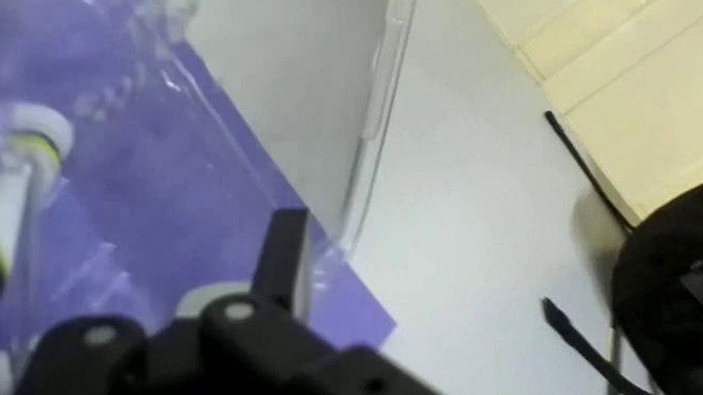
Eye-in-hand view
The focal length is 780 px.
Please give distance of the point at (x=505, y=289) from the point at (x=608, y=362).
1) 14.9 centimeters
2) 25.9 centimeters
1
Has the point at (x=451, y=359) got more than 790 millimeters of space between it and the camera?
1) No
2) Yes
1
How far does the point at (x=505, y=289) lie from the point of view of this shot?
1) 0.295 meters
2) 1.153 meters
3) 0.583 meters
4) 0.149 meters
3
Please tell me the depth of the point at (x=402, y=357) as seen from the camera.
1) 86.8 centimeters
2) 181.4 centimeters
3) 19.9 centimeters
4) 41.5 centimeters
4
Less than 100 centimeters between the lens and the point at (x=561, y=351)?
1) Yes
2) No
1
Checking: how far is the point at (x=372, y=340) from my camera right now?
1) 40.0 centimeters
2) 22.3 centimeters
1
